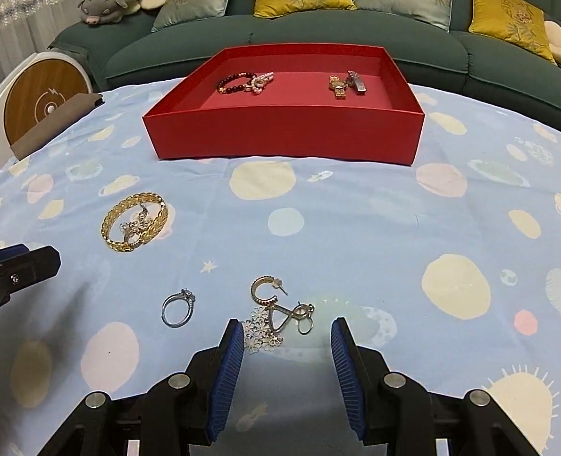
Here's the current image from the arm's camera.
The camera sees the red tray near (280, 139) at a depth of 23.7 cm.
The camera sees the gold watch near (336, 86) at a depth of 33.8 cm.
Measured from the camera, pixel (247, 235) is 19.3 cm away.
When pixel (328, 162) and pixel (173, 52) are compared by distance to the camera, the closer is pixel (328, 162).
The distance separating the gold watch near (336, 86) and the red tray near (280, 139) is roughly 16.5 cm.
Seen from the camera, pixel (417, 190) lies at a depth of 20.9 cm.
Checking pixel (350, 277) against pixel (297, 127), the one with less depth is pixel (350, 277).
